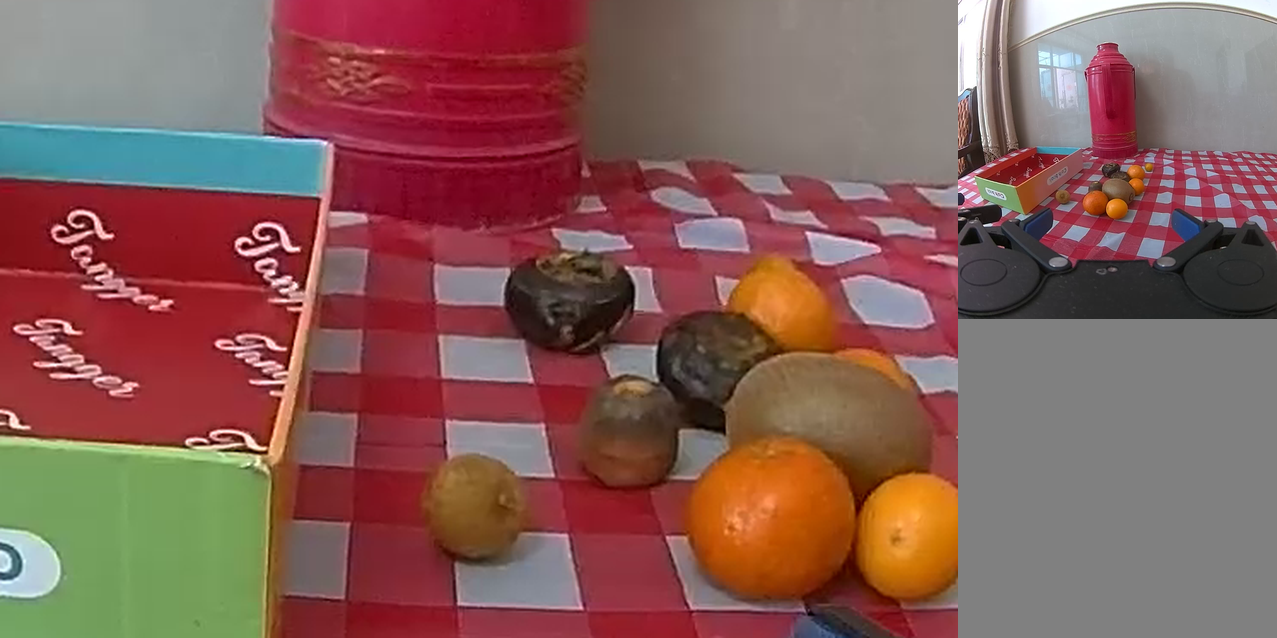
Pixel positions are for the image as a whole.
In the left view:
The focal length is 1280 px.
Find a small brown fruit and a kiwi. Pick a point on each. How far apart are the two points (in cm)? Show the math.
Small brown fruit: pixel (473, 507), depth ≈ 30.3 cm
Kiwi: pixel (830, 418), depth ≈ 31.3 cm
Offset across the image ≈ 9.6 cm
Depth offset = 31.3 - 30.3 = 1.0 cm
Total distance = √(offset across the image² + depth offset²) = √(9.6² + 1.0²) = 9.7 cm
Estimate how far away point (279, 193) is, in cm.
45.6
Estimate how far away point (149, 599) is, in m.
0.246
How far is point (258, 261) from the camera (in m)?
0.464
